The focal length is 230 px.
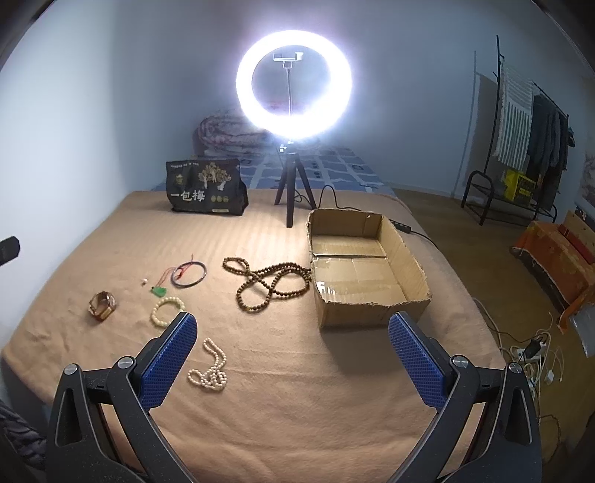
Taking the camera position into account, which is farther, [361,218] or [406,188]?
[406,188]

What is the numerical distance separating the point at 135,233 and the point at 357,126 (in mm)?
1667

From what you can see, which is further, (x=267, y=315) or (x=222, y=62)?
(x=222, y=62)

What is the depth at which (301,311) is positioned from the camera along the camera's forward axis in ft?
1.103

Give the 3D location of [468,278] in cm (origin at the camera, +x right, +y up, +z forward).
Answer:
(86.7, -15.6, 87.5)

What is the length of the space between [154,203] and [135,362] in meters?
0.729

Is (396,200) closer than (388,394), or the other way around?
(388,394)

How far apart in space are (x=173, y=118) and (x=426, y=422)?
133.6 cm

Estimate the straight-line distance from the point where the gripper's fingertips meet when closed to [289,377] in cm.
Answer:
17.1

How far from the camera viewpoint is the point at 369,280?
0.386m

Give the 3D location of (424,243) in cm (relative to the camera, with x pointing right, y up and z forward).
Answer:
(33.1, 1.0, 50.8)

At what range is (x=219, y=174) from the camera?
0.546 m

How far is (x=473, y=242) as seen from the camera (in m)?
1.140

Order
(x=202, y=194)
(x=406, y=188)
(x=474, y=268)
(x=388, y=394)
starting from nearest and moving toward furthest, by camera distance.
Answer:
(x=388, y=394) → (x=202, y=194) → (x=474, y=268) → (x=406, y=188)

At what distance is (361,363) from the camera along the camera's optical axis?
0.860 feet

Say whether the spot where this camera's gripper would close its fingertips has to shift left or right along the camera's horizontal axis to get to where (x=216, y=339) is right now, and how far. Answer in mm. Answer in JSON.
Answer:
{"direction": "left", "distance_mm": 106}

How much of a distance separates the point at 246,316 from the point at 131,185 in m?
0.732

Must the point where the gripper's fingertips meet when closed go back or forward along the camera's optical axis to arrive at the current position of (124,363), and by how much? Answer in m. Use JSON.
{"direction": "back", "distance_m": 0.071}

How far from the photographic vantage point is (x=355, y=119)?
5.001 feet

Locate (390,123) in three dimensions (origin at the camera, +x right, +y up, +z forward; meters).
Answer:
(0.784, 0.993, 1.518)

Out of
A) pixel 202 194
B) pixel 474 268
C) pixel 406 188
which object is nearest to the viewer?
pixel 202 194

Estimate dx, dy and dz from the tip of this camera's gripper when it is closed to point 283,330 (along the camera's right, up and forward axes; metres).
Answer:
(-0.014, -0.080, 0.177)

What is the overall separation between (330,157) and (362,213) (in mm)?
901

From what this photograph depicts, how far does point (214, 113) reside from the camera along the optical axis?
3.558ft

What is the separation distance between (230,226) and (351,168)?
31.75 inches

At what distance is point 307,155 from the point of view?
1253mm

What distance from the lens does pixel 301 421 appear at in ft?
0.660
